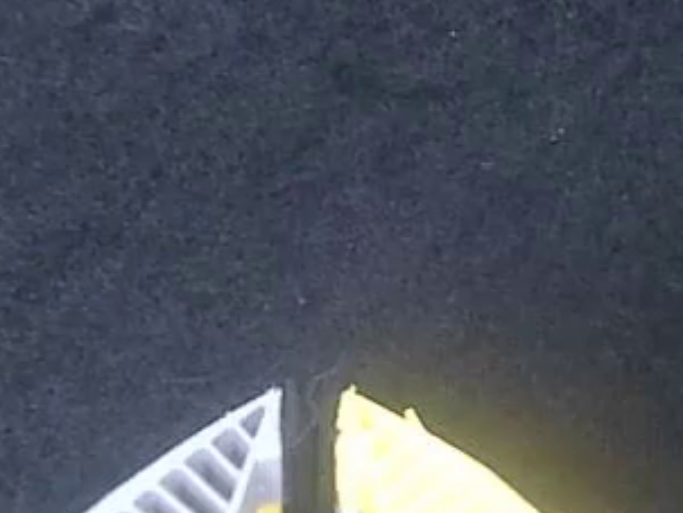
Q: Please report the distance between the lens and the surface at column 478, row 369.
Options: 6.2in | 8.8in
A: 6.2in
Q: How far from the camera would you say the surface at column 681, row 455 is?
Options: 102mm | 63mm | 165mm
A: 165mm
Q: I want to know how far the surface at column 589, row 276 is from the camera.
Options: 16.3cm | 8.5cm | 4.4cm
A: 16.3cm
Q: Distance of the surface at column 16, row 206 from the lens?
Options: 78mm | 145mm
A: 145mm
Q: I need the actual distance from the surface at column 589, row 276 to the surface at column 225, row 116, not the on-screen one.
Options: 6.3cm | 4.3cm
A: 6.3cm
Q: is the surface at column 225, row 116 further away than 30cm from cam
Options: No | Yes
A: No
